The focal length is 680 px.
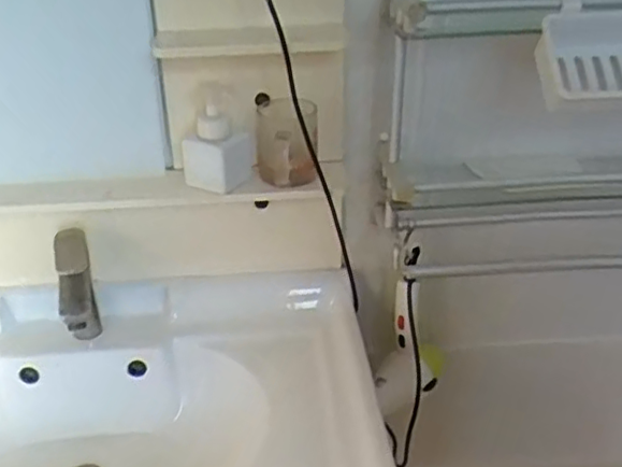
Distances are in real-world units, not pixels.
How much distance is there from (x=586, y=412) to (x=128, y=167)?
94.7cm

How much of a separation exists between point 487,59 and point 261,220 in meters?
0.37

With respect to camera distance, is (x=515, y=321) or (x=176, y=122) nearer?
(x=176, y=122)

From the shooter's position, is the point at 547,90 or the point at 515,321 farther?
the point at 515,321

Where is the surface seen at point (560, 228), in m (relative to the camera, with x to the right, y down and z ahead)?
(0.370, -0.007, 1.028)

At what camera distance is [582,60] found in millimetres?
795

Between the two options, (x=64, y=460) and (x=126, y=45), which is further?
(x=64, y=460)

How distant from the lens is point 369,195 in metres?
0.97

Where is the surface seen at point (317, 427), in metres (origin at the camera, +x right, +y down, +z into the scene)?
(0.008, 0.248, 0.868)

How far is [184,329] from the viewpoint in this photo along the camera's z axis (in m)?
0.98

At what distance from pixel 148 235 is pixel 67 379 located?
23.7cm

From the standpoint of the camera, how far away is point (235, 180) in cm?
87.7

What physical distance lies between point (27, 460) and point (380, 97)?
27.31 inches

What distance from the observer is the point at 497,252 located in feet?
3.57

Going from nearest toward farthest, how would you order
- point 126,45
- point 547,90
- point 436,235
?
point 547,90, point 126,45, point 436,235

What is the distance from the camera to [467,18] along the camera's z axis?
0.79 metres

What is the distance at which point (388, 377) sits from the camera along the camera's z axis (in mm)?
1023

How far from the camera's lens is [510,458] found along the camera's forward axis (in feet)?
4.39

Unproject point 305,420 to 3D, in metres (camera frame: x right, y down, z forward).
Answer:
(-0.007, 0.241, 0.877)

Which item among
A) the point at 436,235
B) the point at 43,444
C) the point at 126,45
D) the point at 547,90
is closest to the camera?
the point at 547,90

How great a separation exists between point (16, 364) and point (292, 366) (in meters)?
0.39

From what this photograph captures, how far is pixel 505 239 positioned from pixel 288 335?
0.36m

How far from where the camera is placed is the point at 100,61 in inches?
34.14
